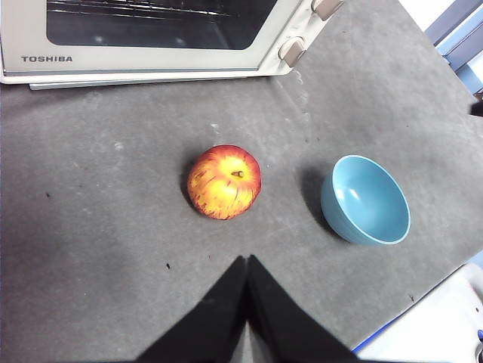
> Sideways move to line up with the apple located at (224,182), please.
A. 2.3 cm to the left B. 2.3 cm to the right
A.
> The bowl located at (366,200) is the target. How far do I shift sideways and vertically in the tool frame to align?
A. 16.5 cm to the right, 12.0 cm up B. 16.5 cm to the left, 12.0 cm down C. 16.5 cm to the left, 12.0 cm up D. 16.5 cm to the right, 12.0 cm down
D.
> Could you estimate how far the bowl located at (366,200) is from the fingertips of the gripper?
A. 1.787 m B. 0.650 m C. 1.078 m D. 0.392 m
D.
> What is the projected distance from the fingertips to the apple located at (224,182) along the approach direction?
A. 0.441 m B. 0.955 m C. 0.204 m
C.
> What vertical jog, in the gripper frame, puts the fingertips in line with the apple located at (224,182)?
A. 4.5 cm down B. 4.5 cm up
A.
